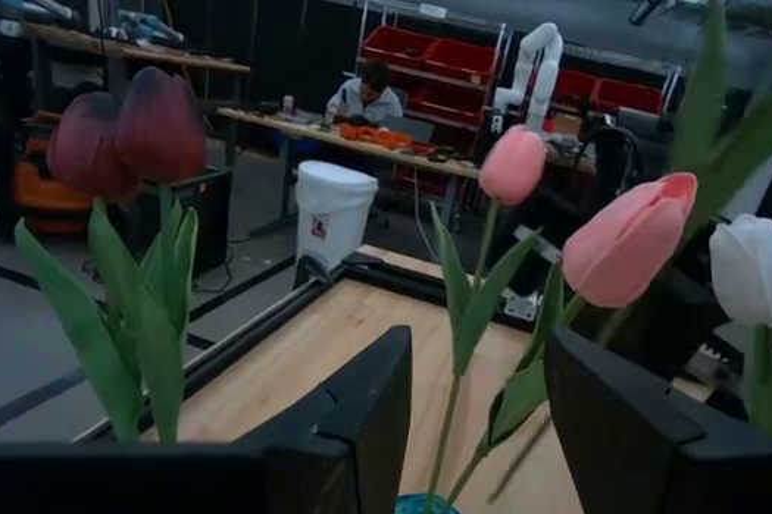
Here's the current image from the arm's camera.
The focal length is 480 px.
Operator: What's the fingertip-to-target distance if the target is the pink tulip located at <649, 218>?
Robot: 3 in.
Operator: How much more forward travel do the fingers need to be level with the white tulip located at <763, 284>?
Robot: It's 3 in.
Operator: What distance lies between the teal vase and the tips of the gripper?
Robot: roughly 10 in
Operator: How far must the fingertips go to be at the long leaf located at <71, 300>?
Robot: I estimate 8 in.
Operator: can u tell if the white tulip located at <763, 284> is left or right of gripper
Robot: Right, as far as I can tell.
